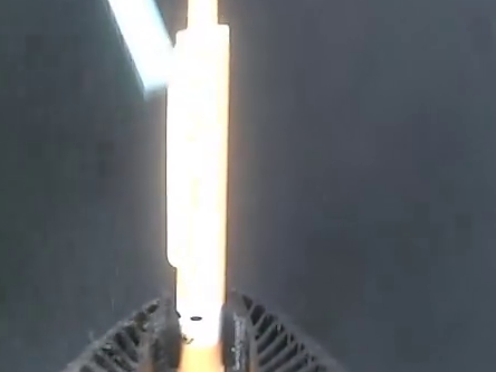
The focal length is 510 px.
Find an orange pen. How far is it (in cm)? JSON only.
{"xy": [199, 149], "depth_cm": 12.8}
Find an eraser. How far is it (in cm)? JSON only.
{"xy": [137, 26], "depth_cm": 24.1}
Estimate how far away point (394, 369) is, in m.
0.254
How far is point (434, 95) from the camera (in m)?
0.276
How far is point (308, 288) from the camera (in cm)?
24.8
